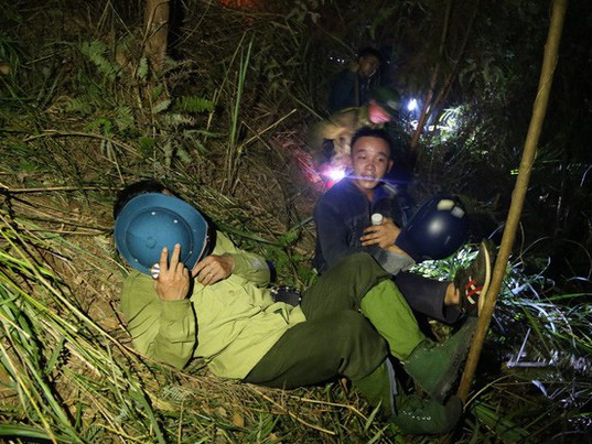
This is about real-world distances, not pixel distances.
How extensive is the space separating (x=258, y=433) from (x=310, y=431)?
1.11 feet

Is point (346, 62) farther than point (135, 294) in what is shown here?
Yes

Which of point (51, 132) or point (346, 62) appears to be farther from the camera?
point (346, 62)

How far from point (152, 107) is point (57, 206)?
124 cm

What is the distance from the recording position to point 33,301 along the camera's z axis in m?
1.75

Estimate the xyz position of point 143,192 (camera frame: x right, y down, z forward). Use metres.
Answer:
(-0.87, -0.17, 2.21)

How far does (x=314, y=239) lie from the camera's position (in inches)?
168

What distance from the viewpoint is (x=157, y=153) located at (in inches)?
130

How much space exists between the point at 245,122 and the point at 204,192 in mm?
1597

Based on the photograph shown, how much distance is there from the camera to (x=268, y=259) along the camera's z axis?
3411mm

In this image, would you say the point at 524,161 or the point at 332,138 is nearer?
the point at 524,161

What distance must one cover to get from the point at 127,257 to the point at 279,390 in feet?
3.99

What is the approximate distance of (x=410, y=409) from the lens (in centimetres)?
218

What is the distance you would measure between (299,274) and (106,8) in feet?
9.72

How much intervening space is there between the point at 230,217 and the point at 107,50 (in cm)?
182

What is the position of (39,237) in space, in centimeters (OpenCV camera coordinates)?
(-154, 9, 232)

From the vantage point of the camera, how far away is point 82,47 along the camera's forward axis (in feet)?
11.0

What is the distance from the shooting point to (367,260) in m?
2.44

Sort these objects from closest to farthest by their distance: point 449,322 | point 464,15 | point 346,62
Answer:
point 449,322 → point 464,15 → point 346,62

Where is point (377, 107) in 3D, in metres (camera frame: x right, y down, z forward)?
(1.15, -1.61, 5.42)

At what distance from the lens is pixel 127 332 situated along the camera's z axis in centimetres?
230

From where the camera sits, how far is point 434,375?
2181mm

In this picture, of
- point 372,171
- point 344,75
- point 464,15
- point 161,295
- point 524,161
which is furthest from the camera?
point 344,75
